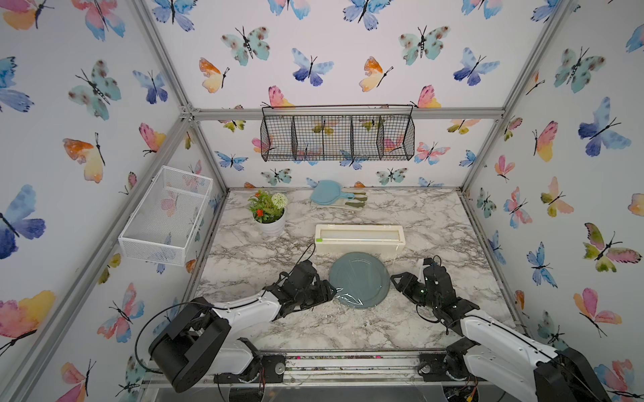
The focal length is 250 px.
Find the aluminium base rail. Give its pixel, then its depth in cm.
(327, 367), 76.7 cm
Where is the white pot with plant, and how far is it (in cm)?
(268, 211), 94.9 cm
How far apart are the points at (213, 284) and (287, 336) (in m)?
0.347
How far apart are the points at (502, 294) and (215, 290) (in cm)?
104.4
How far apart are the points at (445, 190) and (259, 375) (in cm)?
108.3
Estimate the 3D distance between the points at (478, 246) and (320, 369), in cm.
76.2
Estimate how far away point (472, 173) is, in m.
1.174
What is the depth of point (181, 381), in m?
0.405
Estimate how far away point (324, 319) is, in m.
0.850
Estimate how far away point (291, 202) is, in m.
1.183
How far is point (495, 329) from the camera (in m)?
0.538
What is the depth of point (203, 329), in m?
0.477
